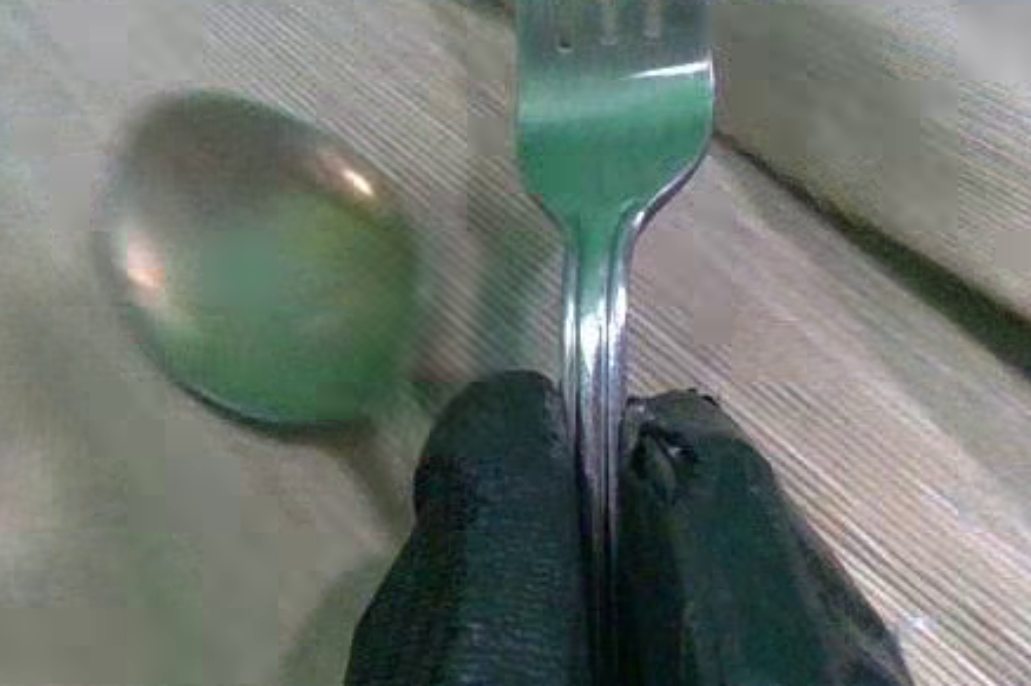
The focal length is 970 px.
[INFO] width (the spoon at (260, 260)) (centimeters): 4.8
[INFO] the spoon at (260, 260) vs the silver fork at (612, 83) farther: spoon
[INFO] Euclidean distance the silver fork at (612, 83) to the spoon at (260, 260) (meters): 0.061
